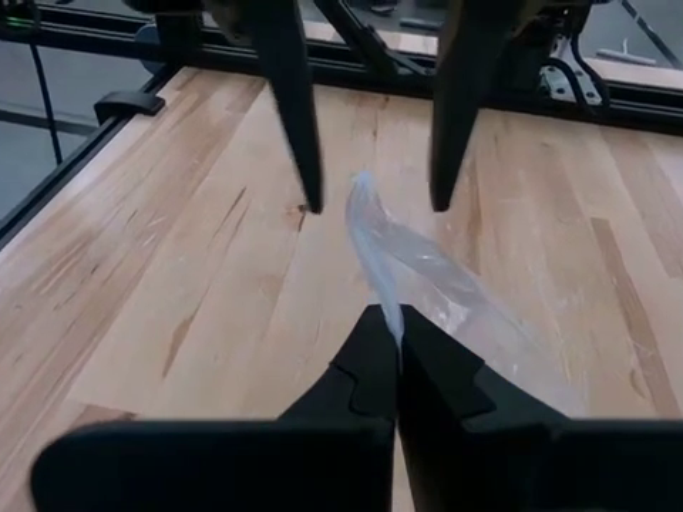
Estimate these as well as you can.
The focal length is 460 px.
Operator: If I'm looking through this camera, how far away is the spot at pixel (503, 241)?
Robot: Close to 337 mm.
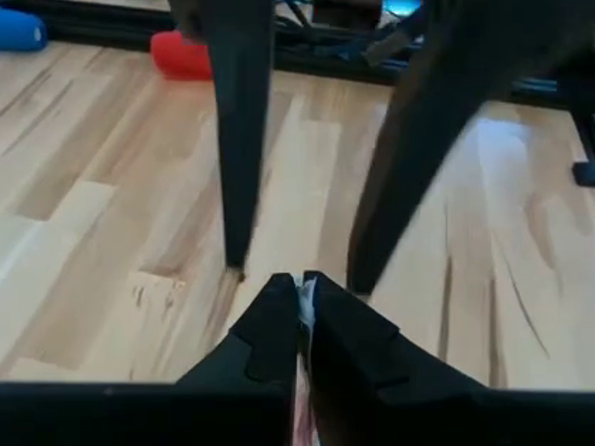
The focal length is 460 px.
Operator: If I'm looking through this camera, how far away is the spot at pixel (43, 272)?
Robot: Close to 331 mm.
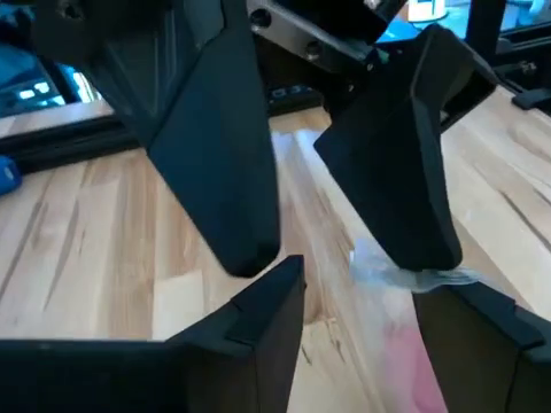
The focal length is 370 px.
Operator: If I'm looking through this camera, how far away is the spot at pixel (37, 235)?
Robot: Close to 401 mm.
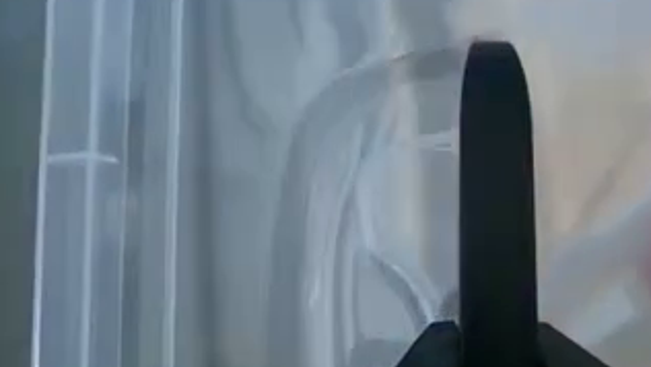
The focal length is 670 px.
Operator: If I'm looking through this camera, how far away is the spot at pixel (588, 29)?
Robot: Close to 326 mm.
